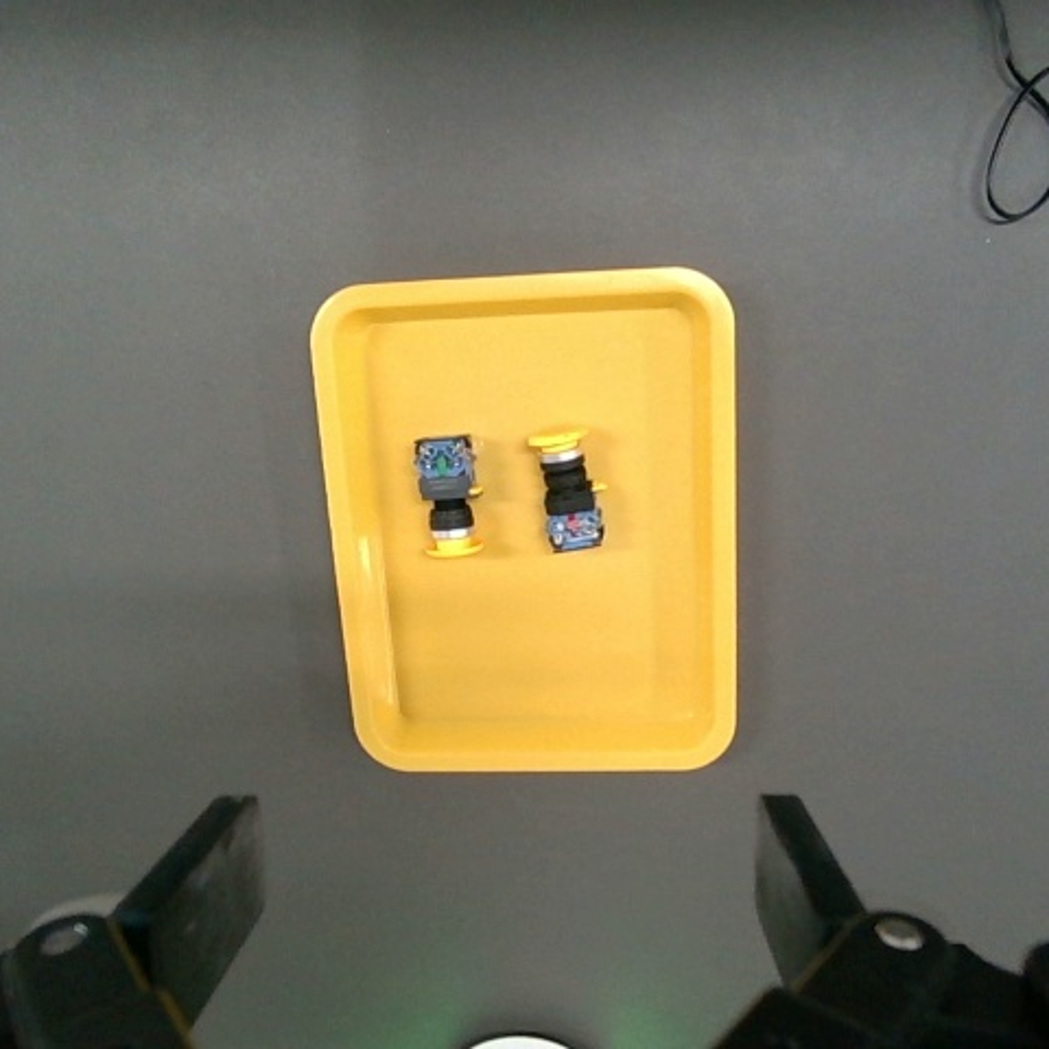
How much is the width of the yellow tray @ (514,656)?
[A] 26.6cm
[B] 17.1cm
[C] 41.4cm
A
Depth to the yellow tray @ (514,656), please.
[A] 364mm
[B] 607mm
B
